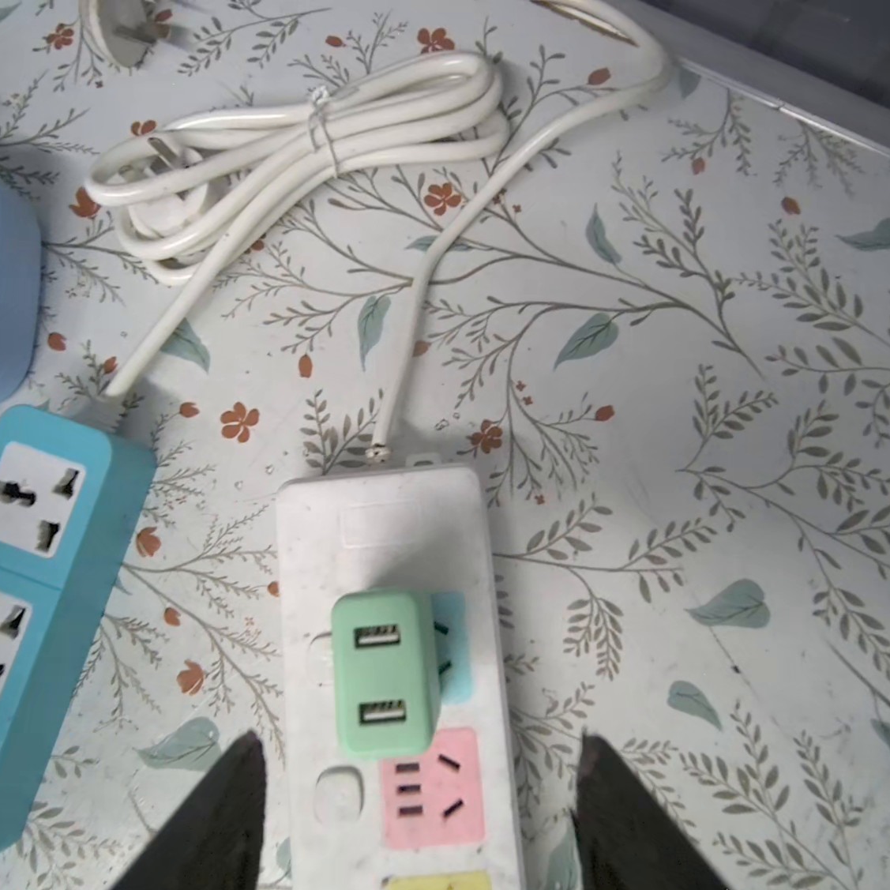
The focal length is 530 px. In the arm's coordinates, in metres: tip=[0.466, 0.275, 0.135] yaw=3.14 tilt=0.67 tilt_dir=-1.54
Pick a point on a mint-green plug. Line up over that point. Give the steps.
Mint-green plug: at (384, 672)
Going straight down, the gripper lands at: (421, 703)
Offset right in the picture: about -0.010 m
Offset up in the picture: about 0.008 m
Picture right, in the arm's axes = (cos(yaw), sin(yaw)) = (cos(3.14), sin(3.14)) = (-1.000, 0.002)
Picture up, in the arm's axes = (-sin(yaw), cos(yaw)) = (-0.002, -1.000)
Move = offset right * picture right + offset up * picture up = -0.010 * (-1.000, 0.002) + 0.008 * (-0.002, -1.000) = (0.010, -0.008) m
Goal = tip + move = (0.466, 0.275) + (0.010, -0.008) = (0.476, 0.267) m
Length of the move = sqrt(0.010^2 + (-0.008)^2) = 0.013 m
Already lined up (within 0.02 m)? 0.013 < 0.02, so yes
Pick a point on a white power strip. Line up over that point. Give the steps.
White power strip: at (314, 534)
Going straight down, the gripper lands at: (421, 703)
Offset right in the picture: about -0.040 m
Offset up in the picture: about 0.046 m
Picture right, in the arm's axes = (cos(yaw), sin(yaw)) = (cos(3.14), sin(3.14)) = (-1.000, 0.002)
Picture up, in the arm's axes = (-sin(yaw), cos(yaw)) = (-0.002, -1.000)
Move = offset right * picture right + offset up * picture up = -0.040 * (-1.000, 0.002) + 0.046 * (-0.002, -1.000) = (0.040, -0.046) m
Goal = tip + move = (0.466, 0.275) + (0.040, -0.046) = (0.506, 0.229) m
Length of the move = sqrt(0.040^2 + (-0.046)^2) = 0.061 m
Already lined up (within 0.02 m)? 0.061 >= 0.02, so no
